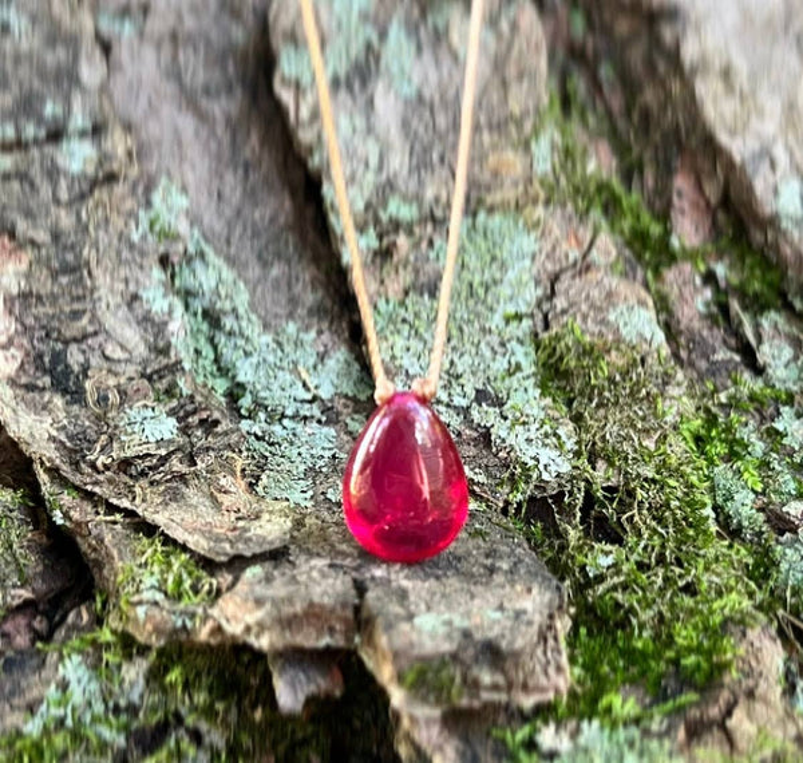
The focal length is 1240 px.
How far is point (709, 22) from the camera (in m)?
0.114
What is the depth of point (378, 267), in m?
0.112
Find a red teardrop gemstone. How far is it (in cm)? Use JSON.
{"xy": [404, 483], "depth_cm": 9.5}
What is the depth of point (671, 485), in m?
0.103
